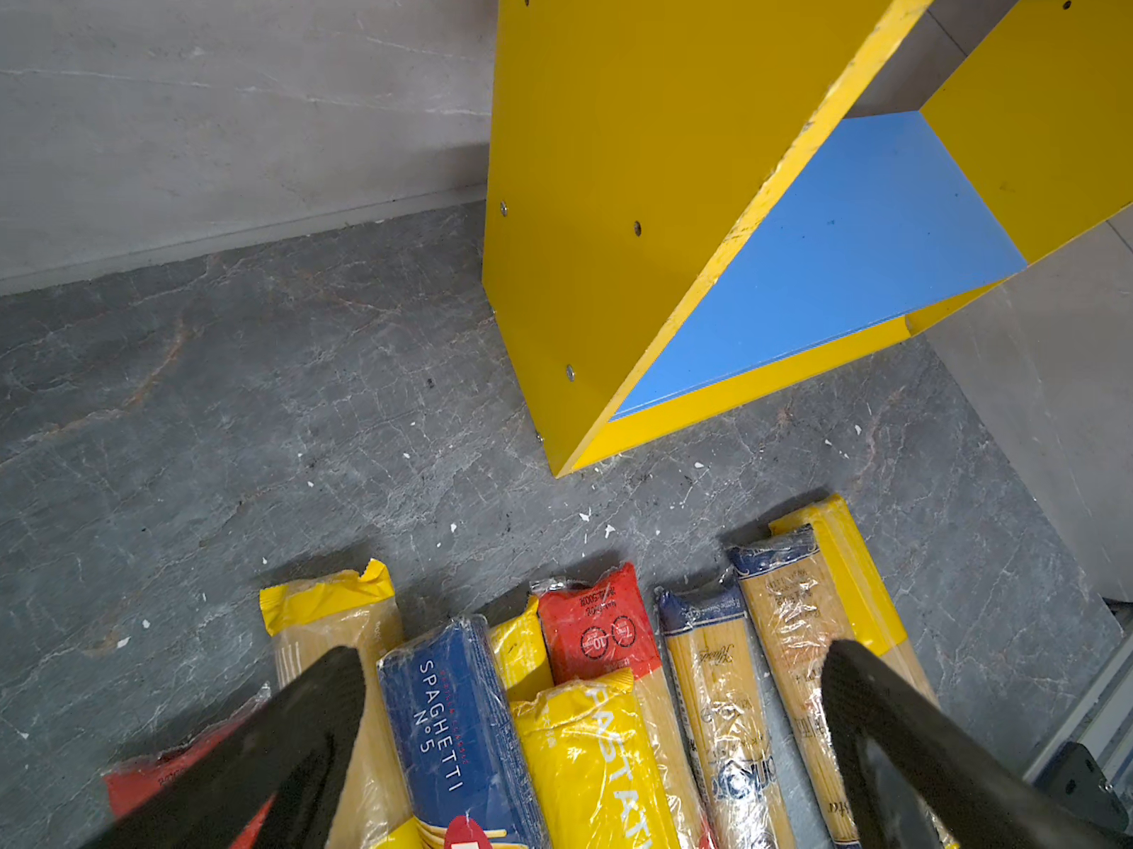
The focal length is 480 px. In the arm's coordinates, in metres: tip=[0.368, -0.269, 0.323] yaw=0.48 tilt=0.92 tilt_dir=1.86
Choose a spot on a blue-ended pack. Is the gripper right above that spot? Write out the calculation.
Blue-ended pack: pixel (462, 758)
Spot straight below the gripper: (497, 648)
Gap right in the image ≈ -0.019 m
Gap up in the image ≈ -0.054 m
Image right, in the arm's axes = (cos(yaw), sin(yaw)) = (cos(0.48), sin(0.48)) = (0.887, 0.462)
Image up, in the arm's axes = (-sin(yaw), cos(yaw)) = (-0.462, 0.887)
Move = gap right × image right + gap up × image up = -0.019 × (0.887, 0.462) + (-0.054) × (-0.462, 0.887) = (0.008, -0.057) m
New position = tip + move = (0.368, -0.269) + (0.008, -0.057) = (0.376, -0.326) m
Length of the move = √(0.008² + (-0.057)²) = 0.058 m
Lined up (within 0.02 m)? 0.058 ≥ 0.02, so no
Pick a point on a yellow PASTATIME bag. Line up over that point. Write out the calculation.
Yellow PASTATIME bag: pixel (584, 738)
Spot straight below the gripper: (497, 648)
Gap right in the image ≈ 0.059 m
Gap up in the image ≈ -0.050 m
Image right, in the arm's axes = (cos(yaw), sin(yaw)) = (cos(0.48), sin(0.48)) = (0.887, 0.462)
Image up, in the arm's axes = (-sin(yaw), cos(yaw)) = (-0.462, 0.887)
Move = gap right × image right + gap up × image up = 0.059 × (0.887, 0.462) + (-0.050) × (-0.462, 0.887) = (0.075, -0.017) m
New position = tip + move = (0.368, -0.269) + (0.075, -0.017) = (0.443, -0.286) m
Length of the move = √(0.075² + (-0.017)²) = 0.077 m
Already lined up (within 0.02 m)? 0.077 ≥ 0.02, so no
